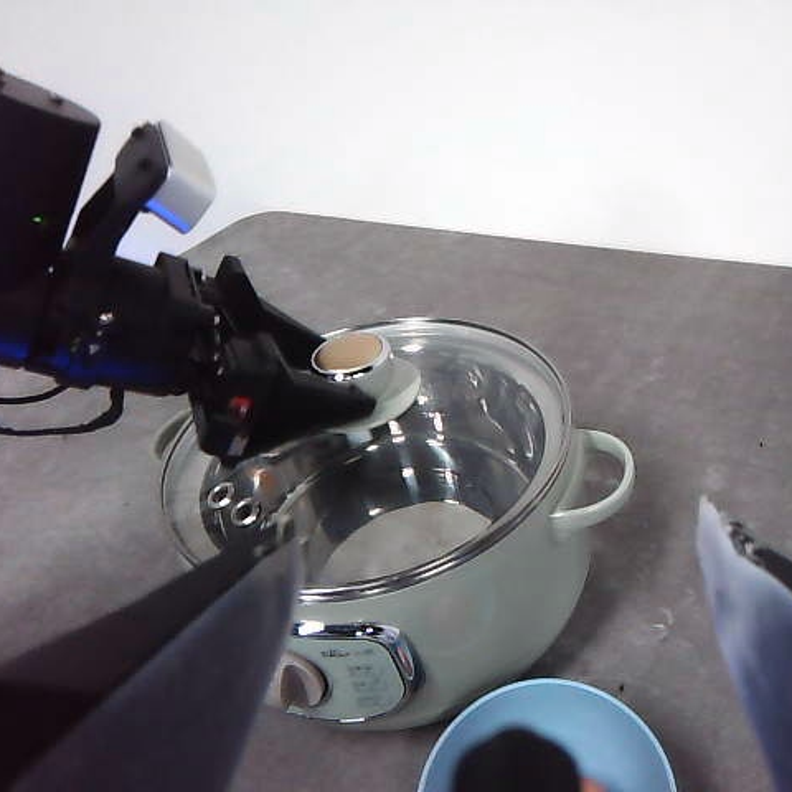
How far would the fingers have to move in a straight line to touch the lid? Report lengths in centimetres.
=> 41.1 centimetres
